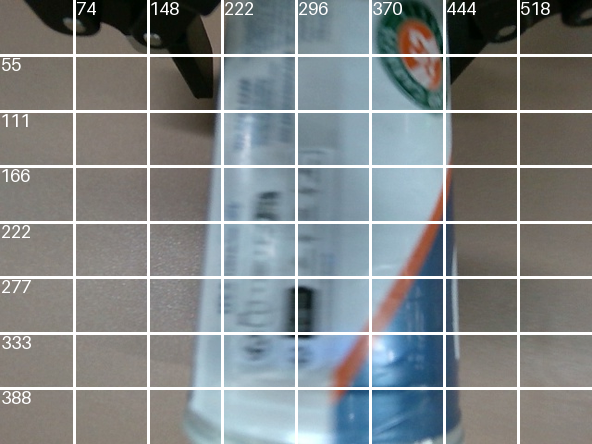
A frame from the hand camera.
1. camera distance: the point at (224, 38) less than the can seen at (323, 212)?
no
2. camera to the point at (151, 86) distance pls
about 16.7 centimeters
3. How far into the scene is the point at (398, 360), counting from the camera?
about 7.9 centimeters
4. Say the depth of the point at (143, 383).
about 14.3 centimeters
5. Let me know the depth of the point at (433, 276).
about 8.5 centimeters
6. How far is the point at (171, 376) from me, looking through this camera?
about 14.3 centimeters
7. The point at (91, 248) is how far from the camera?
about 15.2 centimeters
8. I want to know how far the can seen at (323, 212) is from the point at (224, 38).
about 6.7 centimeters
